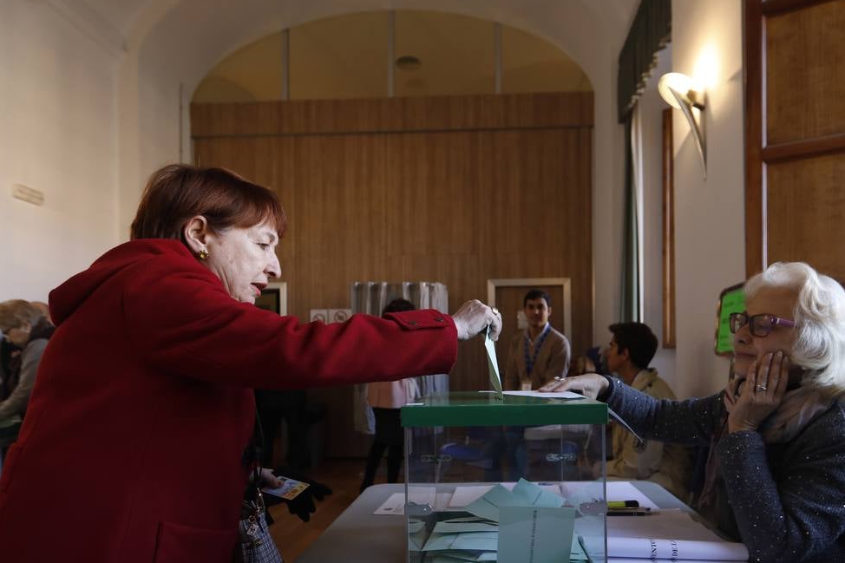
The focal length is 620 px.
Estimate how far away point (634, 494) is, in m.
1.641
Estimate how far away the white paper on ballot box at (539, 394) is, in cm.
116.7
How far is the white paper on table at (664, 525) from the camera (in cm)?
127.3
